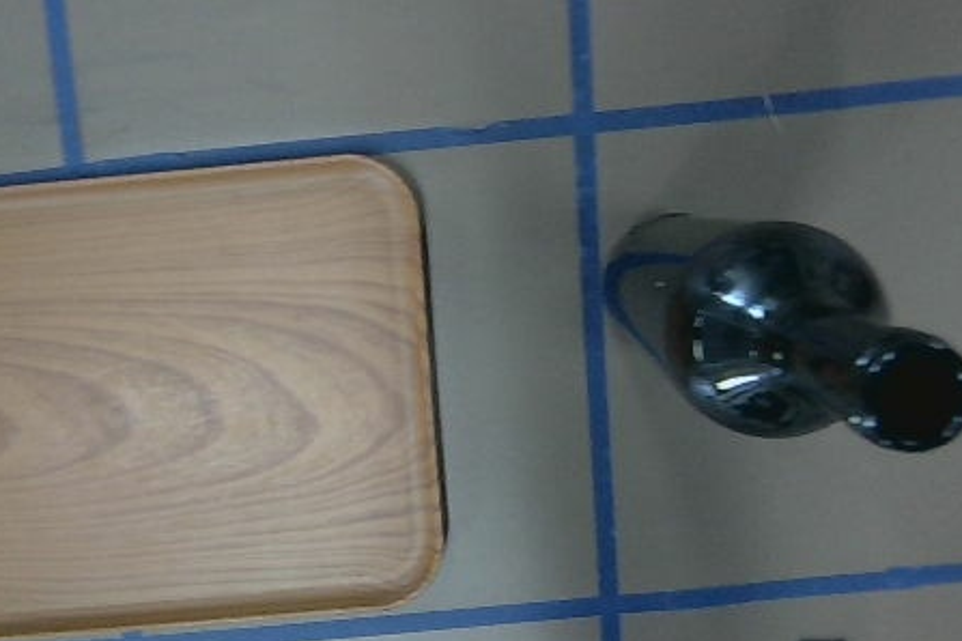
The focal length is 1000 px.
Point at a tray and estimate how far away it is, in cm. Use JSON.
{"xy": [102, 403], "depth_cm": 49.2}
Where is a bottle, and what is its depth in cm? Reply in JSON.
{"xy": [760, 317], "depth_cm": 30.8}
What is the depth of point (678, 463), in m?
0.49
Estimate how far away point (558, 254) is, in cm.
48.1
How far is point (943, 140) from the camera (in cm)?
47.1
